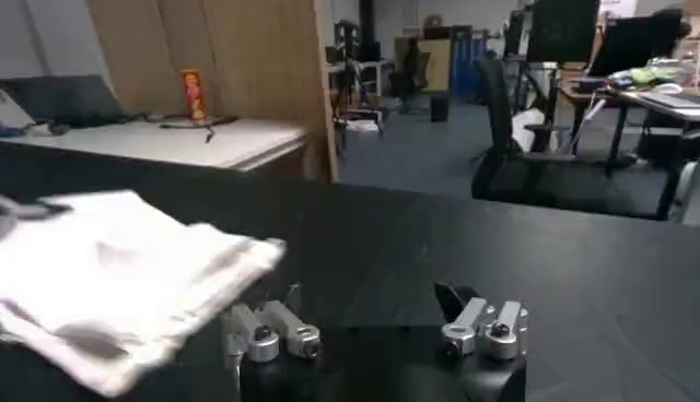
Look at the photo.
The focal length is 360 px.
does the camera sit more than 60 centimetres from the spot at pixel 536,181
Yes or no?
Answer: Yes
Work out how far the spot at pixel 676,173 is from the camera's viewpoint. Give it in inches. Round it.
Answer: It's about 79 inches away.
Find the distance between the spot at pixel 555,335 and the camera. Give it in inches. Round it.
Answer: Around 13 inches.
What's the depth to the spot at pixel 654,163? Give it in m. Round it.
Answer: Estimated at 3.23 metres.
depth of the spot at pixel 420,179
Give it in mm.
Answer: Roughly 3181 millimetres from the viewpoint.
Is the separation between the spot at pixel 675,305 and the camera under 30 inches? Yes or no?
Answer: Yes
